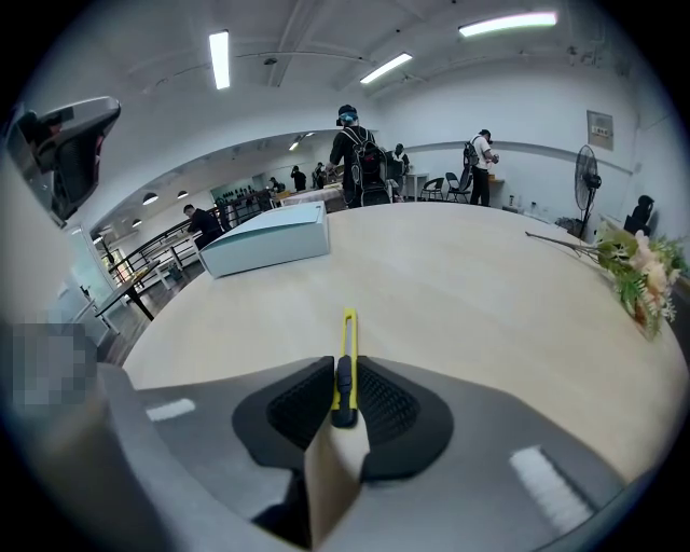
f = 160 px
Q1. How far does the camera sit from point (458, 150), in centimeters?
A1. approximately 275.4 centimeters

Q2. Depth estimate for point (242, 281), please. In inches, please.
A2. approximately 10.5 inches

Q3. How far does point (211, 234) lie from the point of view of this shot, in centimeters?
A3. approximately 241.9 centimeters

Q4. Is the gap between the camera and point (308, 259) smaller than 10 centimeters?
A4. no

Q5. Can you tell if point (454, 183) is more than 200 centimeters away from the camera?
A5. yes

